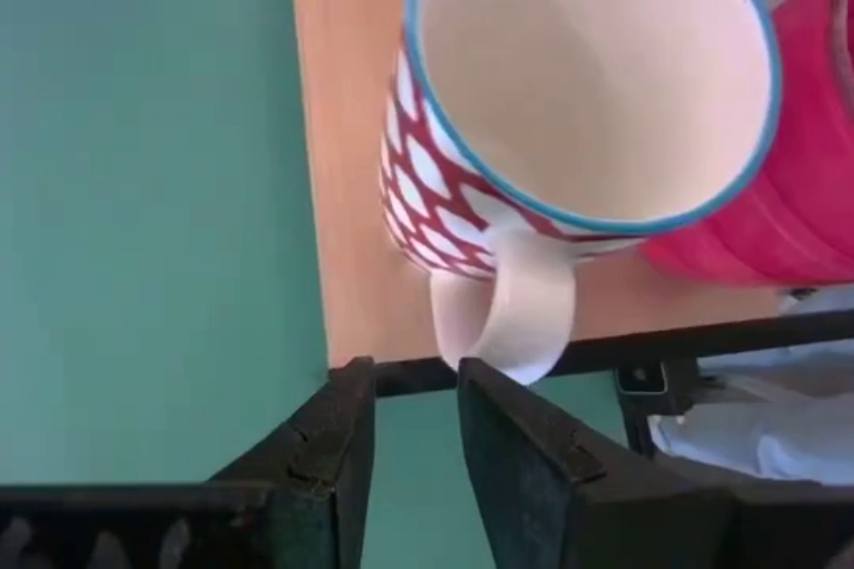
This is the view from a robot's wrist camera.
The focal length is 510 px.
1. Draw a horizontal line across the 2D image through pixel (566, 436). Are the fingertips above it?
yes
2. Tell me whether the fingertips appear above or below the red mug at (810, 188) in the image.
below
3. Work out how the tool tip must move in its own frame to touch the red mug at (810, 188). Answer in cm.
right 10.1 centimeters; up 3.6 centimeters; forward 3.3 centimeters
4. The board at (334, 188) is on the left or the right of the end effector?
left
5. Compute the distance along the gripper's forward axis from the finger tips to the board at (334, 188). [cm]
about 11.3 centimeters
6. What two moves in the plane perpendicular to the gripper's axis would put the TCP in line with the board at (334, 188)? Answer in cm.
left 2.6 centimeters; up 2.3 centimeters
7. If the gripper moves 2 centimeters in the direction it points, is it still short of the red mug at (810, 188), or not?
yes
